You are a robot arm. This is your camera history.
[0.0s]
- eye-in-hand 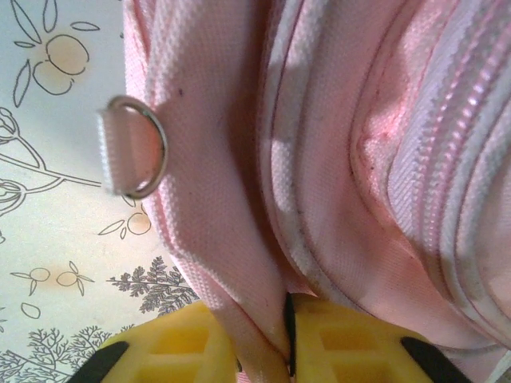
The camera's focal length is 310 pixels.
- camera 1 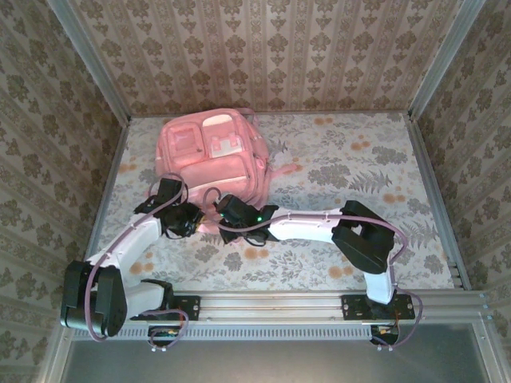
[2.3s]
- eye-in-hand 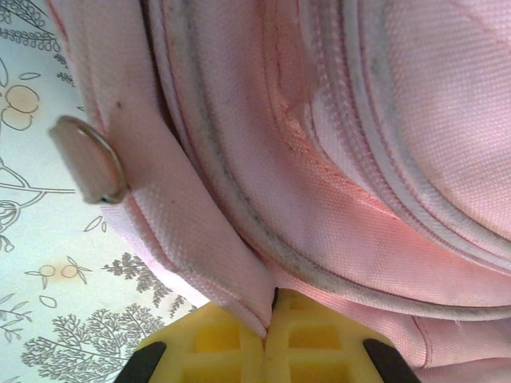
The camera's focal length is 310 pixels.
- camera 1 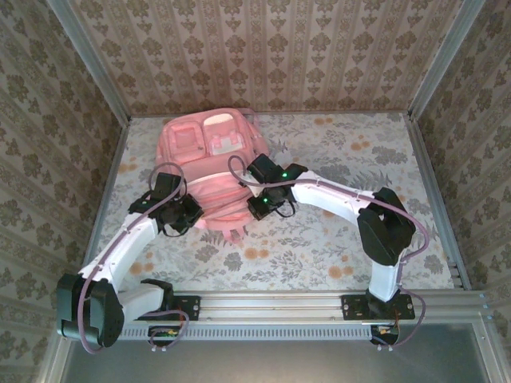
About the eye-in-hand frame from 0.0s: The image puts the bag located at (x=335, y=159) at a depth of 9 cm.
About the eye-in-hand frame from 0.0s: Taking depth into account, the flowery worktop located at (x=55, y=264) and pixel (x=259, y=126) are 9 cm apart.
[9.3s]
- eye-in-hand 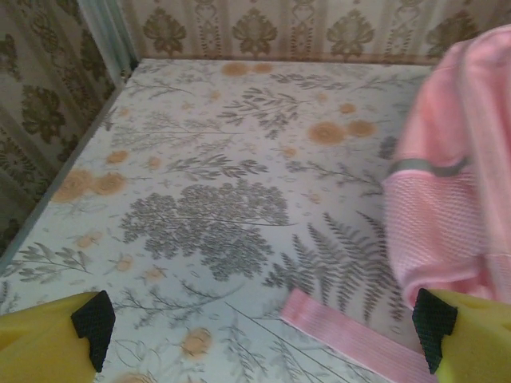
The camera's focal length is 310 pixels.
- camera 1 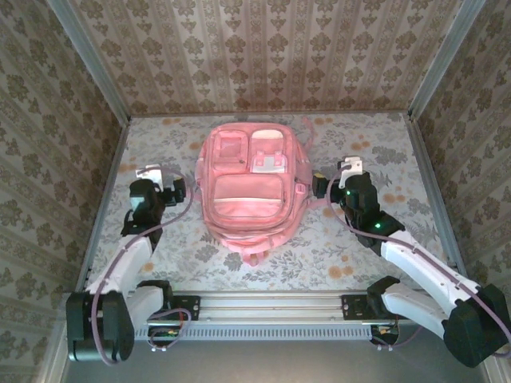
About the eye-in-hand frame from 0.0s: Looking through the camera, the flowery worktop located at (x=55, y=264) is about 11 cm away.
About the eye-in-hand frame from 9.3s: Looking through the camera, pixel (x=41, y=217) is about 30 cm away.
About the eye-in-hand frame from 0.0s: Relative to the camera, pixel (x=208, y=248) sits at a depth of 7 cm.
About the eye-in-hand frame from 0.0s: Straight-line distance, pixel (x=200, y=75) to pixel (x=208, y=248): 4 cm.
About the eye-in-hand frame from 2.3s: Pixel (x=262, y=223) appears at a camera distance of 9 cm.
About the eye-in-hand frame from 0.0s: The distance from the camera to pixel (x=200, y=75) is 6 cm.
